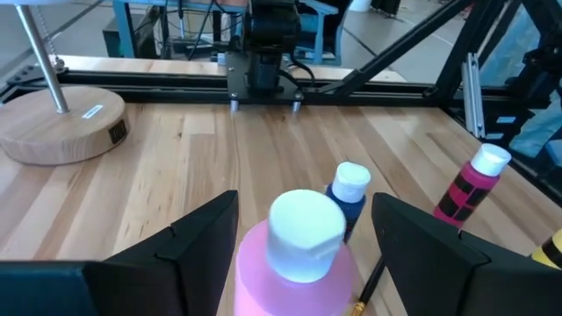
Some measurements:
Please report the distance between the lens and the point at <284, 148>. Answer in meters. 0.402 m
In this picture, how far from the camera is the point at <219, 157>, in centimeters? 37.0 cm
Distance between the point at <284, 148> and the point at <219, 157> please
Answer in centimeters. 9.1 cm
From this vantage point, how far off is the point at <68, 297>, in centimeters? 3.6 cm
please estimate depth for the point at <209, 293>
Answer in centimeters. 7.6 cm
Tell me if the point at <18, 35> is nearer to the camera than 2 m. nope
